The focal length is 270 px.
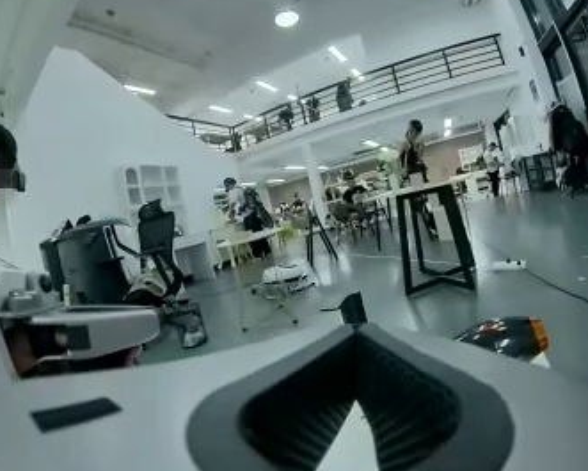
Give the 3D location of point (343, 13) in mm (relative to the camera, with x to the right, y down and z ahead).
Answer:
(910, -5225, 4934)

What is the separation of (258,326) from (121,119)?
3618 millimetres

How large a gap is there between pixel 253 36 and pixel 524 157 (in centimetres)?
702.0

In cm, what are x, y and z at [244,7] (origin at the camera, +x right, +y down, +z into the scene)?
(-139.7, -489.0, 474.8)

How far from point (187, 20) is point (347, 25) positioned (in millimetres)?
3762

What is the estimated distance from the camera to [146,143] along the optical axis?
400.6cm

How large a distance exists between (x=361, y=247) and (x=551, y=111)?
11.786ft

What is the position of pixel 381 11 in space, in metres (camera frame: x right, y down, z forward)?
(1.773, -5.213, 4.653)

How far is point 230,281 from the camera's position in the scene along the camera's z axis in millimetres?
3832

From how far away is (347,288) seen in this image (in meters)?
2.320

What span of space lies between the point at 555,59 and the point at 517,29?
0.944 metres

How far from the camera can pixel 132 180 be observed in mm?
3669

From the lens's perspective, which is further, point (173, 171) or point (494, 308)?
point (173, 171)

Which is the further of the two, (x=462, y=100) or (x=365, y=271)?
(x=462, y=100)

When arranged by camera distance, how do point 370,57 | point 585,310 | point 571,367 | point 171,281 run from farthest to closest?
point 370,57 → point 171,281 → point 585,310 → point 571,367

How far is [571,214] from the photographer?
195.2cm

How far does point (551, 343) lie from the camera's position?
78.8cm

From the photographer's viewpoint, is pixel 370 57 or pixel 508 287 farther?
pixel 370 57

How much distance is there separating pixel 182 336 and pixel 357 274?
5.367 feet

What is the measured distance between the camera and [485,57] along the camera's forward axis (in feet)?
12.728

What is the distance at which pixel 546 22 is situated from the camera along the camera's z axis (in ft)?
7.108

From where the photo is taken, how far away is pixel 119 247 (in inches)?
94.48

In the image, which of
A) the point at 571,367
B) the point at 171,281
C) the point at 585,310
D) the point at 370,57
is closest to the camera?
the point at 571,367
